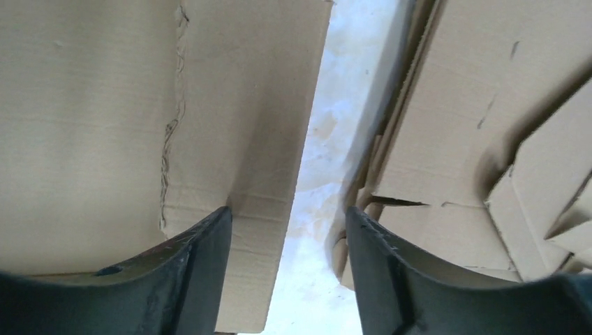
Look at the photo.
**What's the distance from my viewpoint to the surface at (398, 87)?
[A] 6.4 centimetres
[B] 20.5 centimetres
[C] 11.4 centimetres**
[B]

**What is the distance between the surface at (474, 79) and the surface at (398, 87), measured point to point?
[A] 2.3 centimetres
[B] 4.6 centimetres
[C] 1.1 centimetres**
[B]

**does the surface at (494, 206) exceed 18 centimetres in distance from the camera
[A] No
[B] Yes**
[B]

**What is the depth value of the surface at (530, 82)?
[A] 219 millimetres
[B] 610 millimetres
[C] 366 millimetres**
[A]

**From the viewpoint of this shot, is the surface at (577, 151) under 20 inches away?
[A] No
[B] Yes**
[B]

